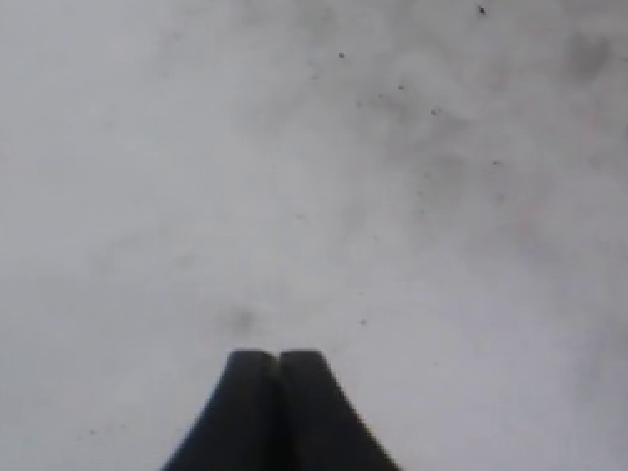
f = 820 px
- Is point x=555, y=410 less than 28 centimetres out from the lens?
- yes
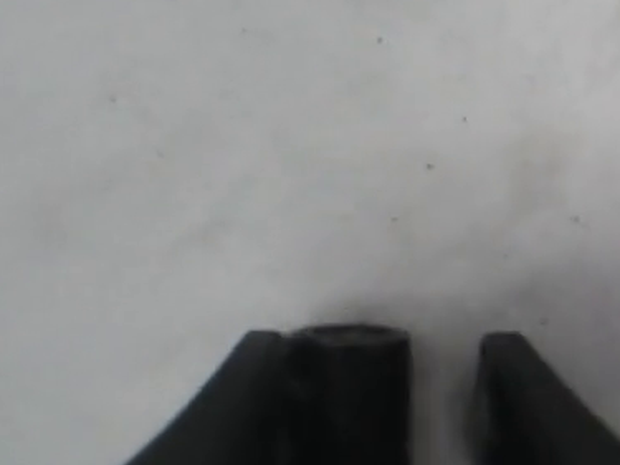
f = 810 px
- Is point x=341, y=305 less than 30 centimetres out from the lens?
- yes
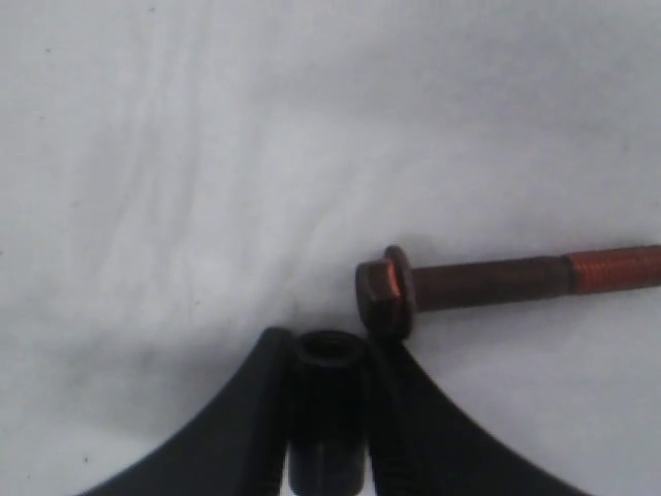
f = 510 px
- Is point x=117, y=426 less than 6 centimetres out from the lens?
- no
